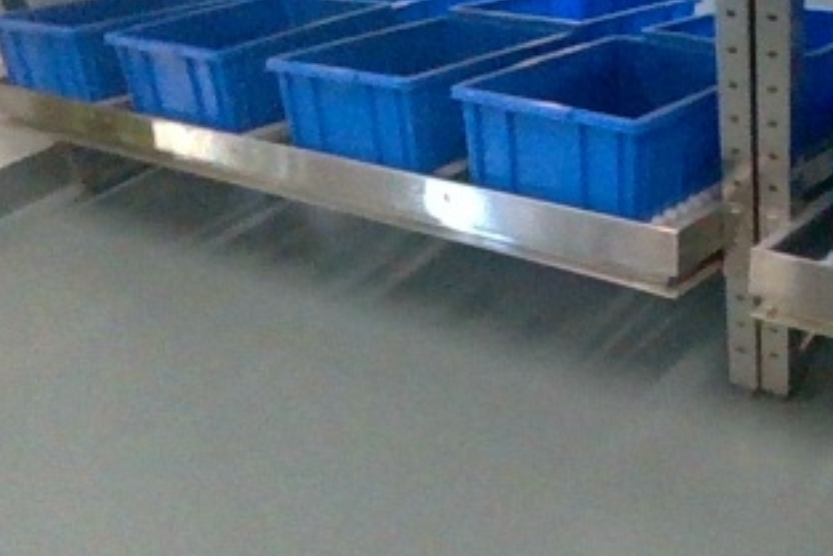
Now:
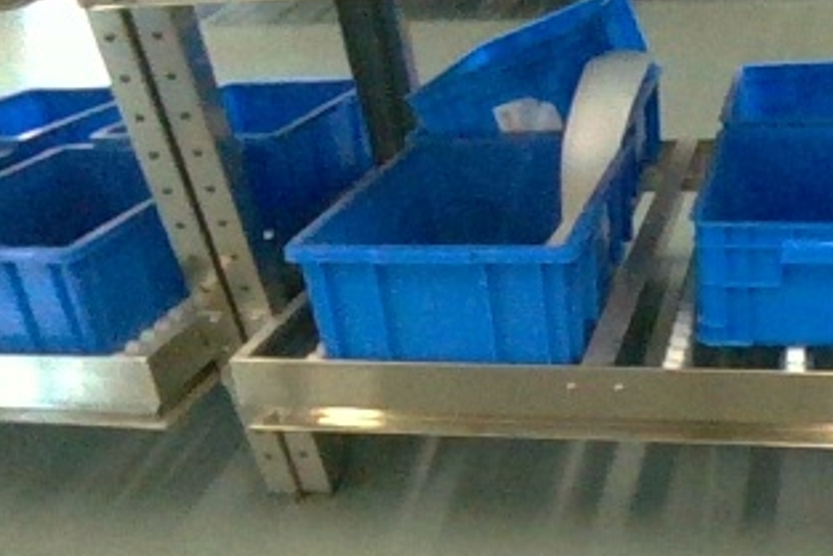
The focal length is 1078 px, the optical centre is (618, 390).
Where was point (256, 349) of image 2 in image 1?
[777, 245]
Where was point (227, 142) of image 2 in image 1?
[800, 48]
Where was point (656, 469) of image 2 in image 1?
out of view
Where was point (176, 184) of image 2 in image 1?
[743, 80]
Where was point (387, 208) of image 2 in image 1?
out of view
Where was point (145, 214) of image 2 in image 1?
[703, 102]
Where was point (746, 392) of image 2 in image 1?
out of view
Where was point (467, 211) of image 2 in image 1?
out of view
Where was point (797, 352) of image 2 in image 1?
out of view
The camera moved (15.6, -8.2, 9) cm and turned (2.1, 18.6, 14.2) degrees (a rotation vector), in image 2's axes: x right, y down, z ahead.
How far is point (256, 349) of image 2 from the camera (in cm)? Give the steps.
Same point in image 1: (777, 245)
Lens distortion: small
Without the rotation = (777, 245) rotated by (-2.1, -18.6, -14.2) degrees = (391, 293)
Shift in x = 391 - 256 = 135 px
Pixels from centre = 391 - 618 = -227 px
Depth = (focal length * move right - pixels from centre * move ahead) / shift = (1078 * 15.6 - (-227) * 9) / 135 = (16816.8 - (-2043)) / 135 = 18859.8 / 135 = 139.7 cm
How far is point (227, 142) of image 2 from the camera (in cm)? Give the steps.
Same point in image 1: (800, 48)
Lens distortion: small
Without the rotation = (800, 48) rotated by (-2.1, -18.6, -14.2) degrees = (365, 97)
Shift in x = 365 - 227 = 138 px
Pixels from centre = 365 - 618 = -253 px
Depth = (focal length * move right - pixels from centre * move ahead) / shift = (1078 * 15.6 - (-253) * 9) / 138 = (16816.8 - (-2277)) / 138 = 19093.8 / 138 = 138.4 cm
